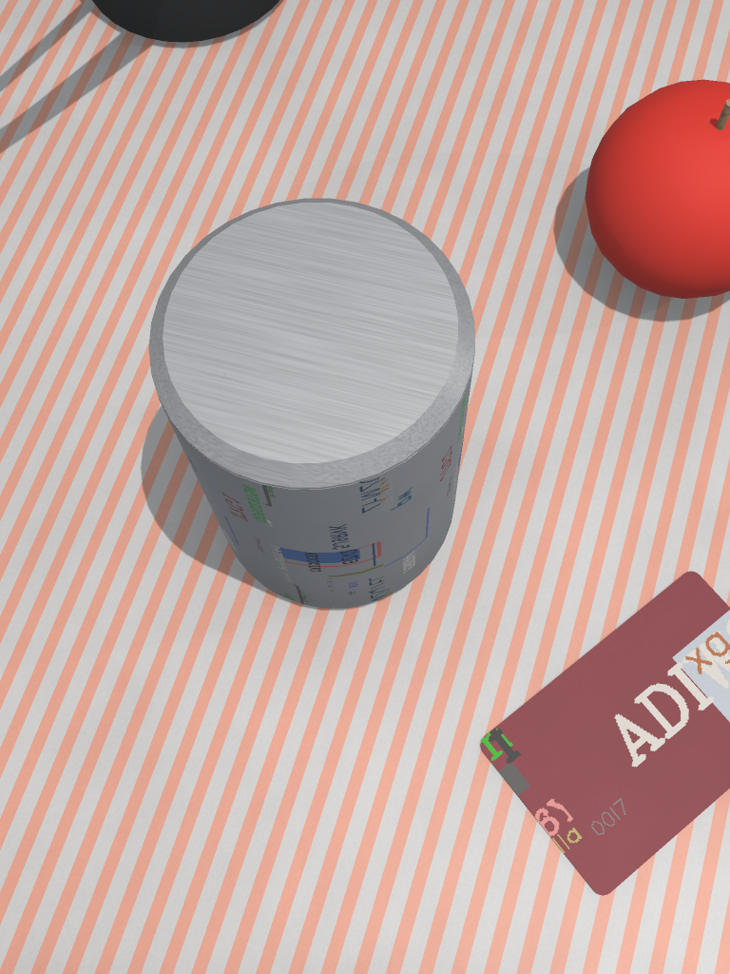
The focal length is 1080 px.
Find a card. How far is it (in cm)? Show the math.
Position in the image: (627, 736)
Endpoints: (584, 654), (708, 806)
Apparent span = √((708 − 584)² + (806 − 654)²) = 196 px
Real span ≈ 5.4 cm
Depth = focal length × real span ÷ apparent span = 1080 × 5.4 ÷ 196 = 29.8 cm
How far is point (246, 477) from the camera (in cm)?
23.3
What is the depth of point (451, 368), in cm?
23.6
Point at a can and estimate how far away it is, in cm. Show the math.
Position in the image: (319, 393)
Endpoints: (191, 465), (474, 328)
Apparent span = √((474 − 191)² + (465 − 328)²) = 314 px
Real span ≈ 7.2 cm
Depth = focal length × real span ÷ apparent span = 1080 × 7.2 ÷ 314 = 24.8 cm
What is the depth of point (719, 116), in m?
0.316
